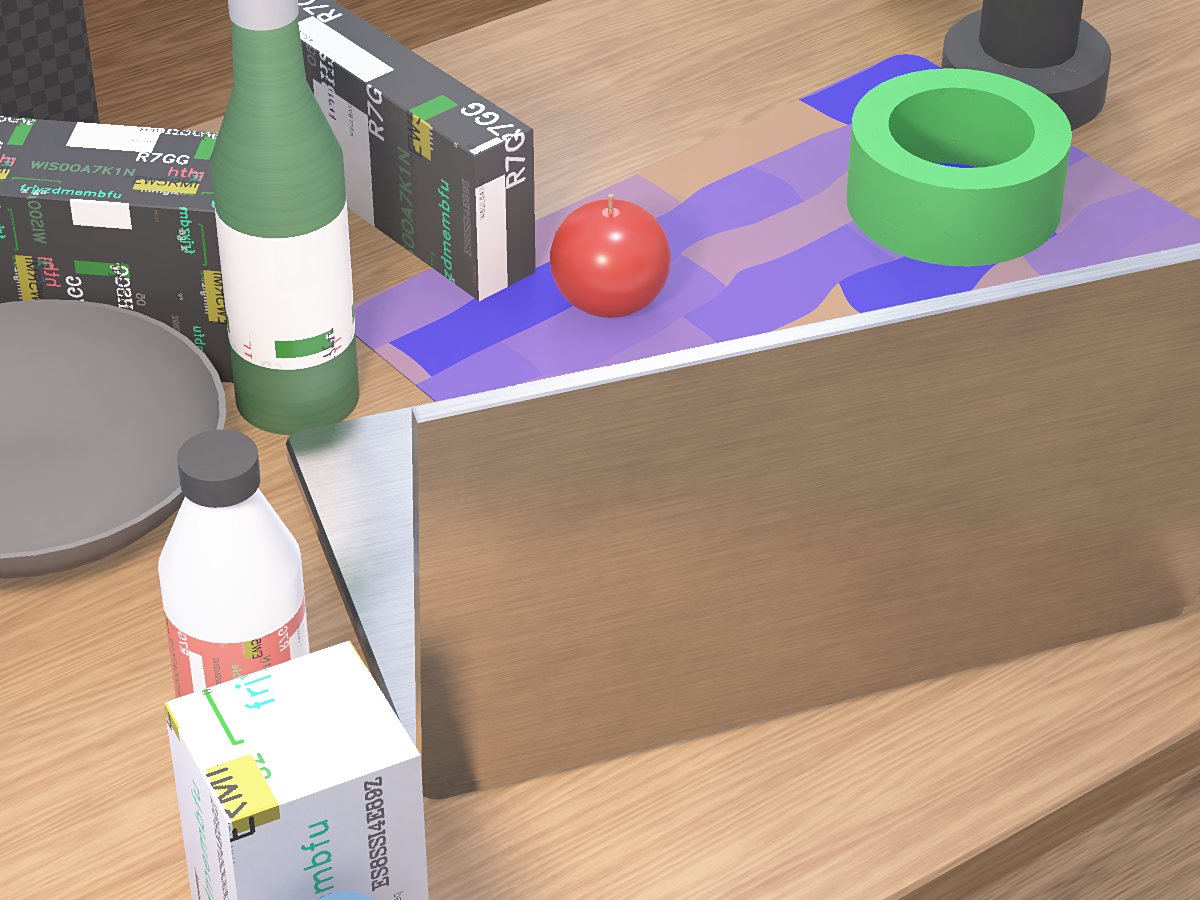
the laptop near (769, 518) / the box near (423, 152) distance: 15 in
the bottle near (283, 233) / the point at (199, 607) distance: 10 in
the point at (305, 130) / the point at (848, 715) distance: 14 in
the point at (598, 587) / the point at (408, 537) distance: 8 in
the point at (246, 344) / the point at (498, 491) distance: 12 in
